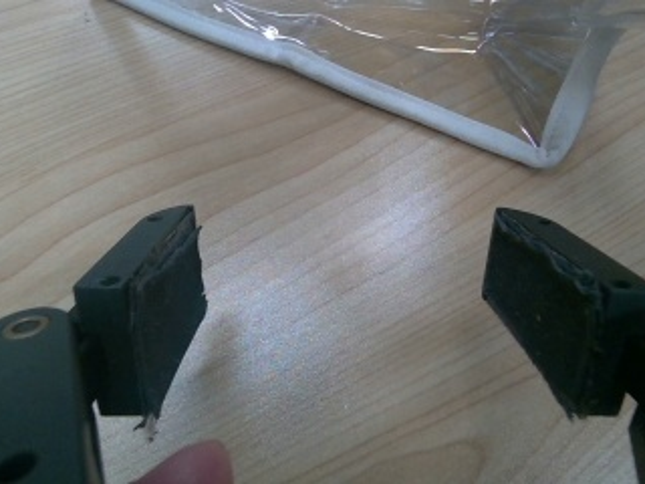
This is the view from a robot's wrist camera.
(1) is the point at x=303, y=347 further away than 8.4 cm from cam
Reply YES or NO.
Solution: YES
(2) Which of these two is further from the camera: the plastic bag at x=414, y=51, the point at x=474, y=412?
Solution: the plastic bag at x=414, y=51
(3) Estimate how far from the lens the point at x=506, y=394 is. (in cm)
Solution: 13 cm
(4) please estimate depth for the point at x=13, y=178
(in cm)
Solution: 15 cm
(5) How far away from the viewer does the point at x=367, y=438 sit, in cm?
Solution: 12 cm
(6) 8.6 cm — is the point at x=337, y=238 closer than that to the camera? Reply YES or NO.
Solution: NO
